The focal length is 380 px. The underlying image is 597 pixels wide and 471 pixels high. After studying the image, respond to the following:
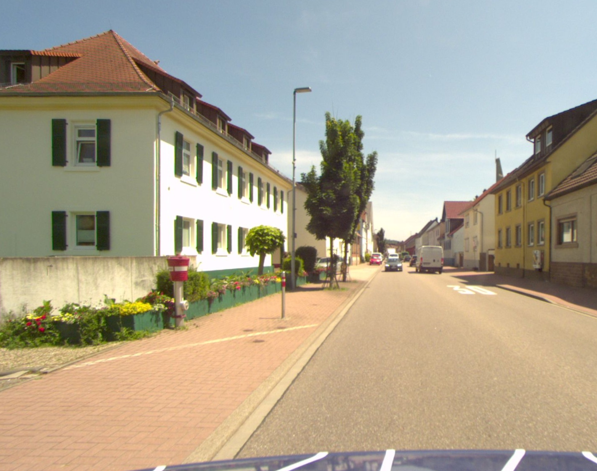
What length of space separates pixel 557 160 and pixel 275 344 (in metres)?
18.7

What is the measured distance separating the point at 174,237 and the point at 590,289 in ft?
59.0

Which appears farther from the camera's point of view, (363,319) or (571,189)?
(571,189)

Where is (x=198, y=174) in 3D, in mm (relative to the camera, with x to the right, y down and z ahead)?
(-4308, -2831, 19976)

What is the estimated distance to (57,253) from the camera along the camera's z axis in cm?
1783

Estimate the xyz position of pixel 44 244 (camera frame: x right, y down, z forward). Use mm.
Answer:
(-9487, 461, 17950)

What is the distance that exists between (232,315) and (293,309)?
73.1 inches

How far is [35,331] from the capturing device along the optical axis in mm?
7529

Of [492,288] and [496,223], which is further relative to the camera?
[496,223]

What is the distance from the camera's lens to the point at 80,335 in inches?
284

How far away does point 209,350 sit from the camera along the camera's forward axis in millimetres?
6918

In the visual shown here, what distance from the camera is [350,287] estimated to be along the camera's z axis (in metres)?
18.1

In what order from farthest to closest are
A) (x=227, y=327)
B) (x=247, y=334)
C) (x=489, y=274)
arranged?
(x=489, y=274)
(x=227, y=327)
(x=247, y=334)

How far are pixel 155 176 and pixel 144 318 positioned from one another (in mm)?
10613

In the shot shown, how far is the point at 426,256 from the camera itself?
3111 centimetres

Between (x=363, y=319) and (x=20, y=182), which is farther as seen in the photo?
(x=20, y=182)

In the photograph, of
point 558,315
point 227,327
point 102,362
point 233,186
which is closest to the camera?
point 102,362

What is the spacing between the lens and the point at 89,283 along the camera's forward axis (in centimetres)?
1032

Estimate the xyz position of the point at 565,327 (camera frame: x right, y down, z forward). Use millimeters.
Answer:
(6383, 2180, 7847)

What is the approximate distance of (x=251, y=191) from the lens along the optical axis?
26.3 m

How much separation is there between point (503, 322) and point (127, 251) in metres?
14.3

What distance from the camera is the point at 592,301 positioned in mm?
11065

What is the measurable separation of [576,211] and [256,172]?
19617 mm
